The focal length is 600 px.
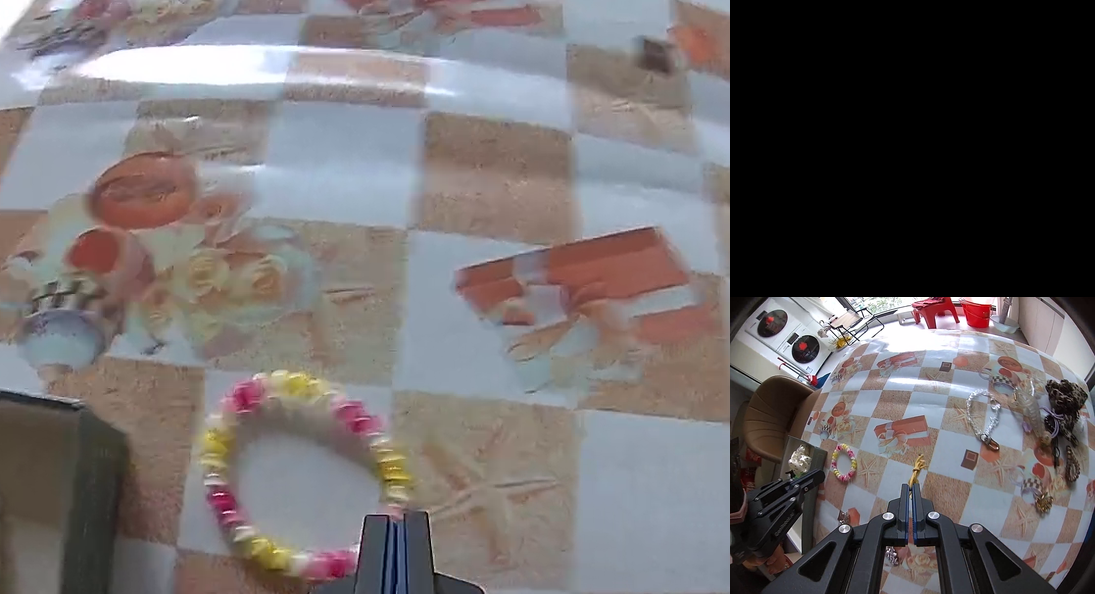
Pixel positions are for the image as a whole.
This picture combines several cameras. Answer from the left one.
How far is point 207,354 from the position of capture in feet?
0.696

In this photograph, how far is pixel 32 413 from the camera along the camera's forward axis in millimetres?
178

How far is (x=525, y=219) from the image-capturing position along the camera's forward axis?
0.234 metres

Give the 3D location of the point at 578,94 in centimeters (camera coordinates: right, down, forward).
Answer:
(9.9, -9.9, 26.4)

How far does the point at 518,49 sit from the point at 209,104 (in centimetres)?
15.0

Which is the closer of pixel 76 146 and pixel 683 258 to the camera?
pixel 683 258

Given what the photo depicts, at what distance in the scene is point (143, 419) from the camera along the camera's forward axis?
0.202 metres

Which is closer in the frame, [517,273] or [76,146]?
[517,273]

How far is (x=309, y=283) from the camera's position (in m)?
0.223

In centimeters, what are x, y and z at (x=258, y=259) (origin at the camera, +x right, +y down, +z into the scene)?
(-4.1, -1.4, 22.8)

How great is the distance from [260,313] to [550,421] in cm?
11.0

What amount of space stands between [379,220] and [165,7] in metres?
0.191

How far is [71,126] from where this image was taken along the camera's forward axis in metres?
0.265

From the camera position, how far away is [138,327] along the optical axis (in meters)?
0.218

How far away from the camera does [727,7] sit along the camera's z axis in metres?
0.296

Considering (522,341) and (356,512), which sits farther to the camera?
(522,341)

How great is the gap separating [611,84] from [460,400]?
17.9cm
